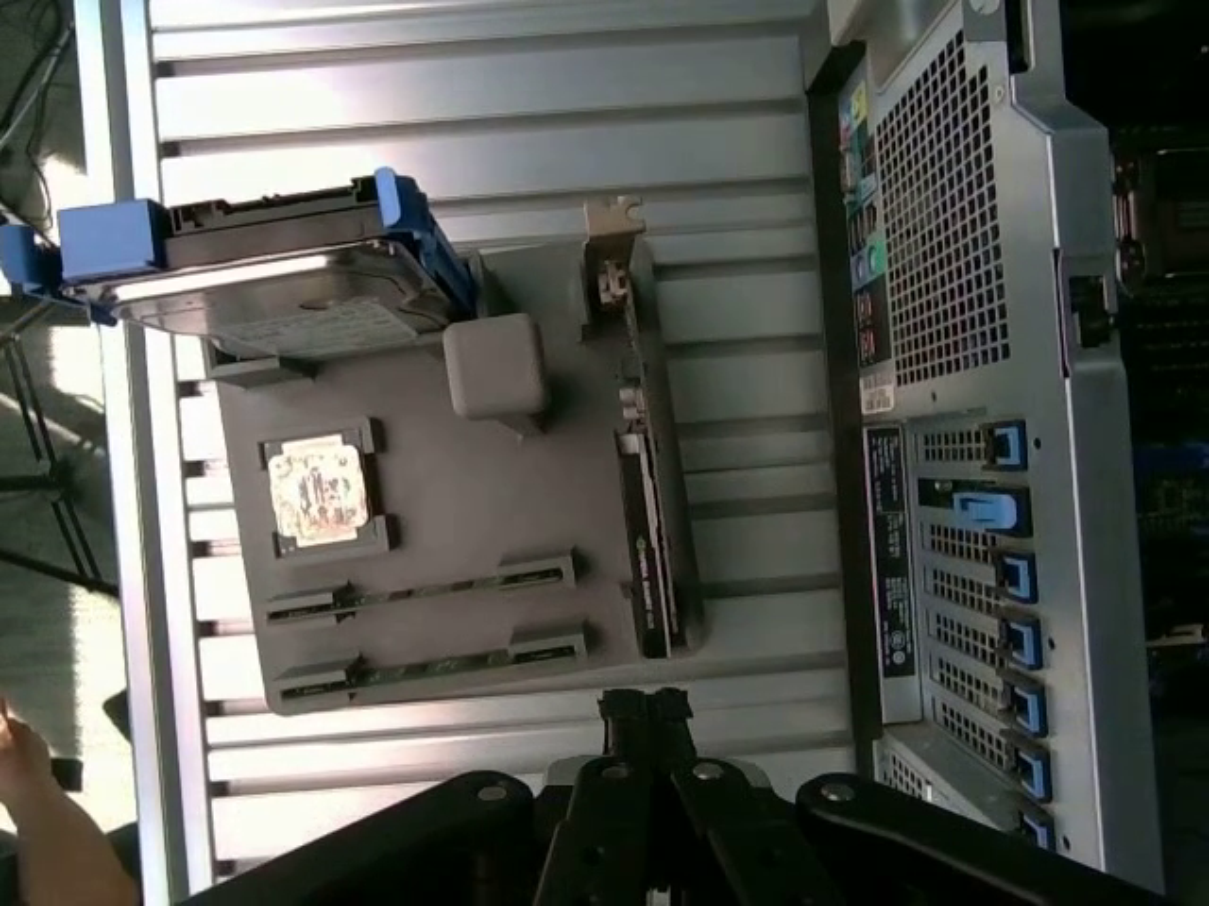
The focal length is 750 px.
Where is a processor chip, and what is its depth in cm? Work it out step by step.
Position in the image: (316, 476)
Edge pixels: (310, 439), (326, 541)
Size in the image = sqrt((326 - 310)**2 + (541 - 439)**2) = 103 px
Physical size ~ 4.9 cm
Depth = focal length * physical size / size in the image = 750 * 4.9 / 103 = 35.7 cm
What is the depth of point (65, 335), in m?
1.192
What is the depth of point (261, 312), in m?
0.251
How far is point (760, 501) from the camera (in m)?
0.370
